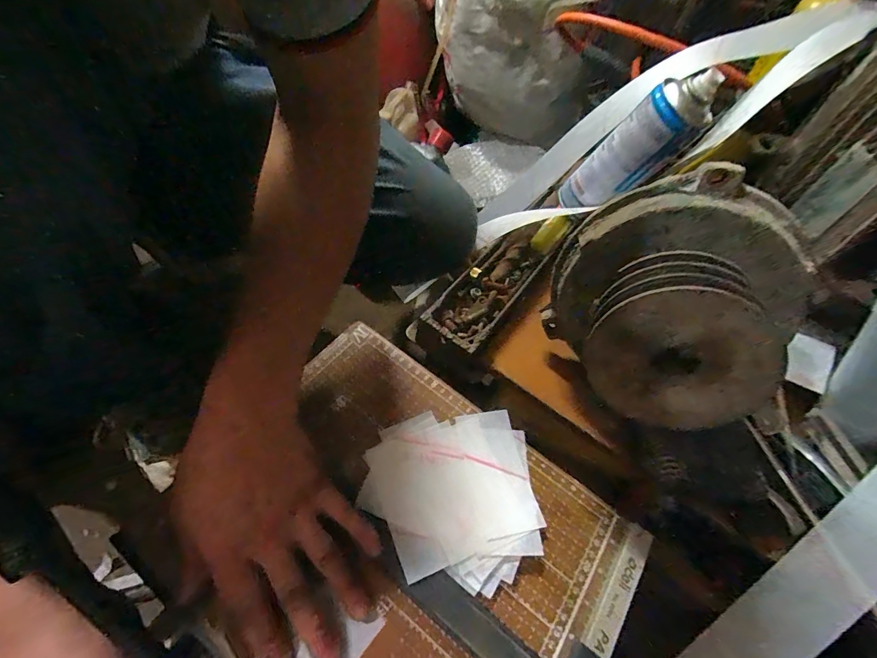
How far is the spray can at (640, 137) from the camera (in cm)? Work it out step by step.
Edges: (576, 206), (716, 67)
Actual span ~ 21.5 cm
Span in the image = sqrt((716 - 576)**2 + (206 - 67)**2) = 197 px
Focal length ~ 400 px
Distance from the camera = focal length * actual span / span in the image = 400 * 21.5 / 197 = 43.7 cm
